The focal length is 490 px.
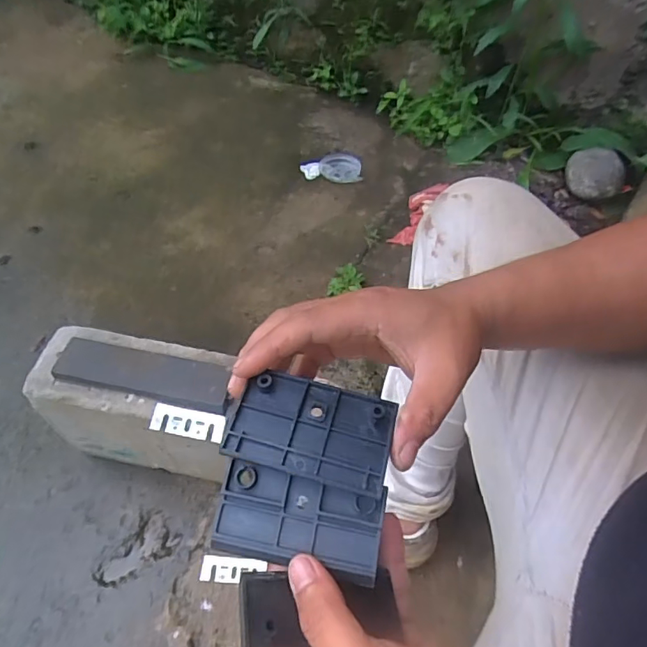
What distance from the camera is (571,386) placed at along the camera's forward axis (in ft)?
1.313

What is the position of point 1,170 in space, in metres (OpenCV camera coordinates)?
(-0.695, -0.332, 1.042)

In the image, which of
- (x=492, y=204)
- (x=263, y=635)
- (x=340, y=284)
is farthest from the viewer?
(x=340, y=284)

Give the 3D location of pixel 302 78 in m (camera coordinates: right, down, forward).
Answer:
(-0.054, -0.626, 1.219)

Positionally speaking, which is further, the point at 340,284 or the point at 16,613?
the point at 340,284

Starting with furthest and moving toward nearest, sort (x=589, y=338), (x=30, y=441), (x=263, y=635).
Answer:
(x=30, y=441), (x=589, y=338), (x=263, y=635)

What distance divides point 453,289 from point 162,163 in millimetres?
895

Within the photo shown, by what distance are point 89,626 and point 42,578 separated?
87 millimetres

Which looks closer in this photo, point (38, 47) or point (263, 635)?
point (263, 635)

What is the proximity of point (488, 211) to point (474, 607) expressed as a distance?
520 millimetres

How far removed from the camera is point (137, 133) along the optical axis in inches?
42.98

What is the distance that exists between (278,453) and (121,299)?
69.5 cm

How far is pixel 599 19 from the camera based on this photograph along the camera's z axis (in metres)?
0.896

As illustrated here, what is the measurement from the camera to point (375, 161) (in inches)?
43.22

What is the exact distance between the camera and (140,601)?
2.072ft

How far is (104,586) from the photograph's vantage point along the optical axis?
637mm

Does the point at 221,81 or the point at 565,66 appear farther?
the point at 221,81

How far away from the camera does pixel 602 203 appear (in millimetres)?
1061

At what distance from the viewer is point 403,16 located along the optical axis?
1072 mm

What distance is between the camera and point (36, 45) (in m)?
1.217

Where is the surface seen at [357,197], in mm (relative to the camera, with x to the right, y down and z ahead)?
(73, -268, 1025)

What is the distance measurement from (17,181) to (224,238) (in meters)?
0.472

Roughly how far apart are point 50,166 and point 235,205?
41.5 centimetres
